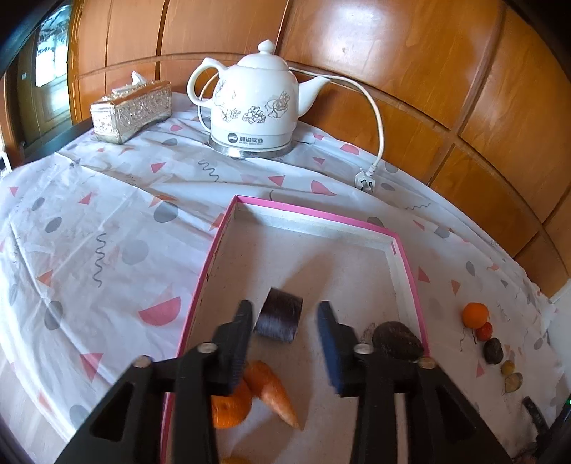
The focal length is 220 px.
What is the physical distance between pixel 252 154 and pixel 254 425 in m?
0.342

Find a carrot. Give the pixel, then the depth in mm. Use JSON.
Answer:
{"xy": [273, 393], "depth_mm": 115}

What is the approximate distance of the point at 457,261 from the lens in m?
0.285

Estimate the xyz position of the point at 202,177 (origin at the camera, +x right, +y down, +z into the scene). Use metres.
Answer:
(-0.108, -0.094, 0.267)

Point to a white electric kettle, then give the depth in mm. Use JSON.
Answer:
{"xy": [257, 103], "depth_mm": 259}

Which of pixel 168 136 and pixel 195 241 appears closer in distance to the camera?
pixel 195 241

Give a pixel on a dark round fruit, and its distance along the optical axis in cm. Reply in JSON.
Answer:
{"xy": [396, 344], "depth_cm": 14.0}

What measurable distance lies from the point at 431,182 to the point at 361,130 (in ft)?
0.606

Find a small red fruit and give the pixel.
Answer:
(484,331)

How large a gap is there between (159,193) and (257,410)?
251mm

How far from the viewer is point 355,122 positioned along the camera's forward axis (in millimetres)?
364

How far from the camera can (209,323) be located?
151 mm

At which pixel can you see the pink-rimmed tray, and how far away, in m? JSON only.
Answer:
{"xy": [314, 213], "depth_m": 0.222}

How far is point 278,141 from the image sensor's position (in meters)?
0.324

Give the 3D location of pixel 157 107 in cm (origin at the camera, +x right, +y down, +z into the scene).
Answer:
(-27.6, -31.0, 34.7)

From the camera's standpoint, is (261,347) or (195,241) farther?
(195,241)

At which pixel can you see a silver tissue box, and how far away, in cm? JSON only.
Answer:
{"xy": [130, 110], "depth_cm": 28.5}

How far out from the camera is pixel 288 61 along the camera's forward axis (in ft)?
1.059

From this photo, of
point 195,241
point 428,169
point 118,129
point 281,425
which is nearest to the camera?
point 281,425

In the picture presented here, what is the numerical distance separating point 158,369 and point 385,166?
0.448 metres

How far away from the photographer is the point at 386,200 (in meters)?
0.331

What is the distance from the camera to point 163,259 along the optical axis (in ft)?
0.596

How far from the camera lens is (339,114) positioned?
1.196 feet
